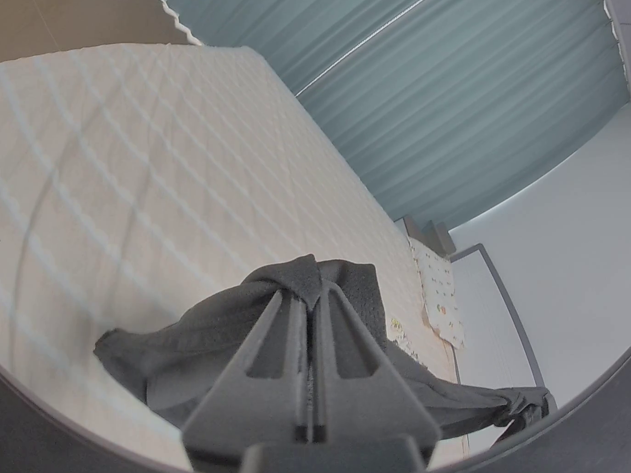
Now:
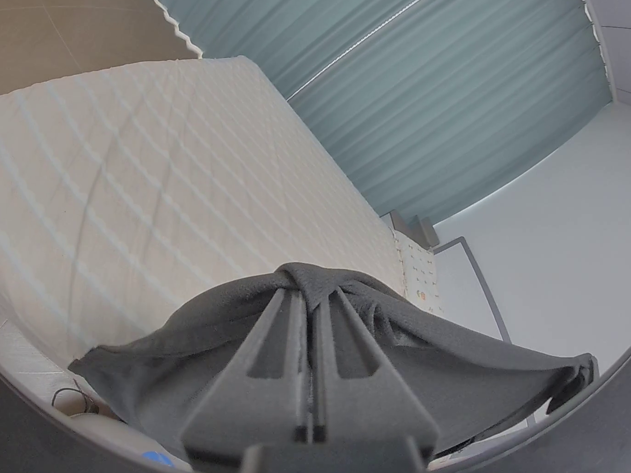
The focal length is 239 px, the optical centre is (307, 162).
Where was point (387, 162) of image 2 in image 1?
[402, 164]
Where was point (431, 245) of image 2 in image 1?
[447, 252]
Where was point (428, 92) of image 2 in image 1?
[447, 89]
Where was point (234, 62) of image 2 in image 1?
[236, 52]
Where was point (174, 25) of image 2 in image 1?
[173, 16]
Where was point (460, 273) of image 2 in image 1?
[479, 283]
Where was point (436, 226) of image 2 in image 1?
[452, 232]
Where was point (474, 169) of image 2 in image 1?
[492, 171]
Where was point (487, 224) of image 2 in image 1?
[506, 230]
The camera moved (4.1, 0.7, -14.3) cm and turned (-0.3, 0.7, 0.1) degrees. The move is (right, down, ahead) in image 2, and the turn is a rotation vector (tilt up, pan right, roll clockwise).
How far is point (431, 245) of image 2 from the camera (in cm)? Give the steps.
Match in image 1: (447, 252)
Lens distortion: too large to triangulate
Depth: about 178.4 cm
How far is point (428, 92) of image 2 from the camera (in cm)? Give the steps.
Match in image 1: (447, 89)
Lens distortion: too large to triangulate
Depth: about 157.5 cm
